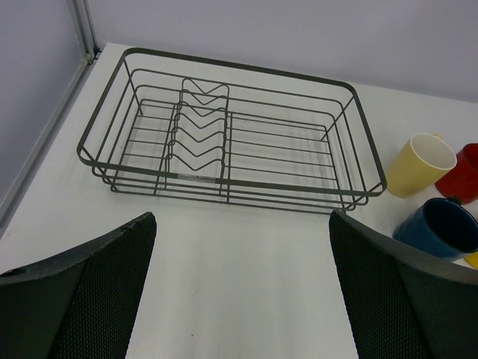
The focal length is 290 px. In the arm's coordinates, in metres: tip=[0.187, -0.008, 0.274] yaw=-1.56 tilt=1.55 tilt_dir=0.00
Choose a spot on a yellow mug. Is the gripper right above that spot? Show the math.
Yellow mug: pixel (422, 164)
Spot straight below the gripper: (204, 328)
Offset right in the picture: about 0.324 m
Offset up in the picture: about 0.229 m
Picture right, in the arm's axes = (cos(yaw), sin(yaw)) = (cos(-1.56), sin(-1.56)) = (0.011, -1.000)
Picture up, in the arm's axes = (-sin(yaw), cos(yaw)) = (1.000, 0.011)
Move = offset right * picture right + offset up * picture up = 0.324 * (0.011, -1.000) + 0.229 * (1.000, 0.011) = (0.233, -0.321) m
New position = tip + move = (0.187, -0.008) + (0.233, -0.321) = (0.420, -0.329) m
Distance to move = sqrt(0.233^2 + (-0.321)^2) = 0.397 m
Lined up (within 0.02 m)? 0.397 >= 0.02, so no
